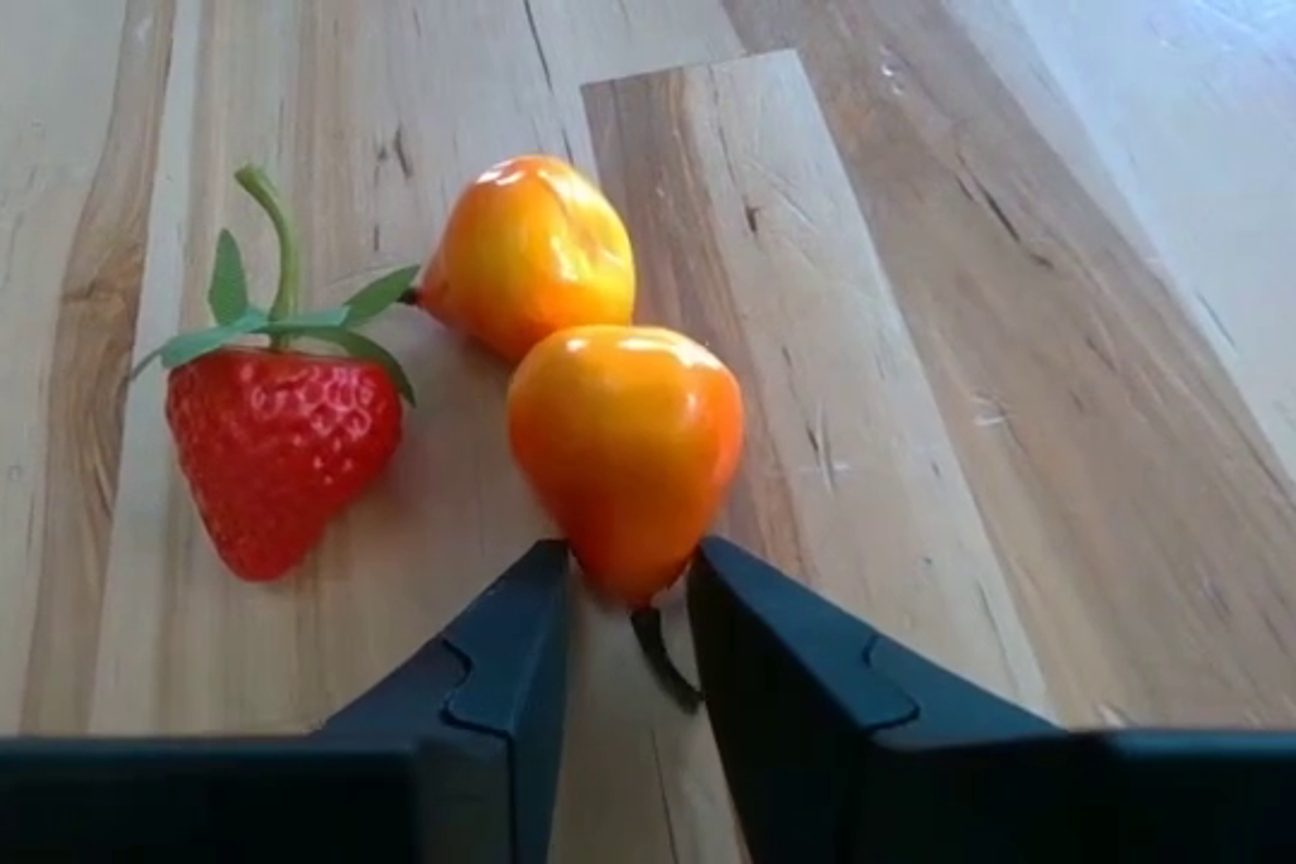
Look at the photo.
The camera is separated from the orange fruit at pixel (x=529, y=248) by 11 cm.
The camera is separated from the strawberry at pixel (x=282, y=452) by 10 cm.
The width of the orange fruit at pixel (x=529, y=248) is 3 cm.
